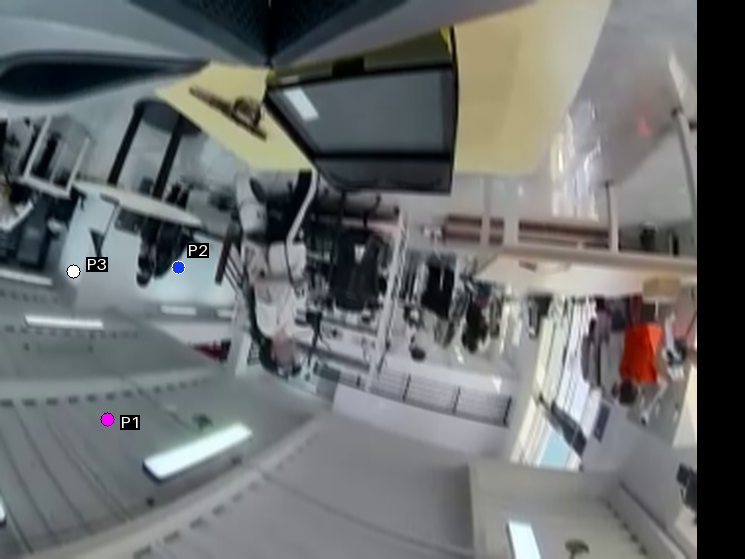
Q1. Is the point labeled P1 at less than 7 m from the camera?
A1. No

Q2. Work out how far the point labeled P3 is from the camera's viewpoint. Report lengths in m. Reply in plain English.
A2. Relative to the camera, the point labeled P3 sits at a depth of 19.19 m.

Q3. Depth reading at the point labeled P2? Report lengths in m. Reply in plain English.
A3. The point labeled P2 sits 23.34 m from the camera.

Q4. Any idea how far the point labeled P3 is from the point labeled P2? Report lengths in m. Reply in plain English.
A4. Straight-line distance, the point labeled P3 to the point labeled P2: 9.78 m.

